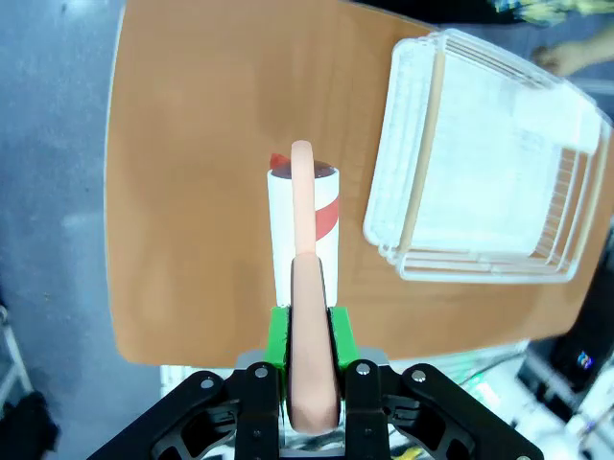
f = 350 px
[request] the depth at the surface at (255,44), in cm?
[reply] Around 41.3 cm.
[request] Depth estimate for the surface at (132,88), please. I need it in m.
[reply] 0.393 m or so.
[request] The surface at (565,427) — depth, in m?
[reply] Maybe 0.645 m.
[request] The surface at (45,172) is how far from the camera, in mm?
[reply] Approximately 1073 mm.
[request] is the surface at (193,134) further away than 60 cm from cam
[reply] Nope
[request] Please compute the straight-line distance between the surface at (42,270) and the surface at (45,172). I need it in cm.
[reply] Straight line: 43.0 cm.
